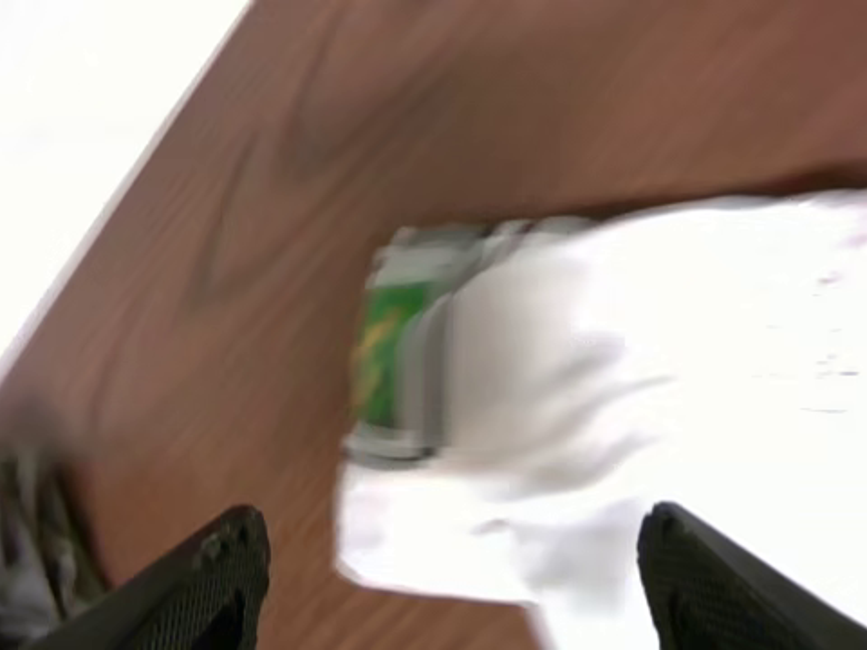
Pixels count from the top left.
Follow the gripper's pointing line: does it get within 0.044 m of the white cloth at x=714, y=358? nope
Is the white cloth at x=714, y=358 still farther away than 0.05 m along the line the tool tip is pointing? yep
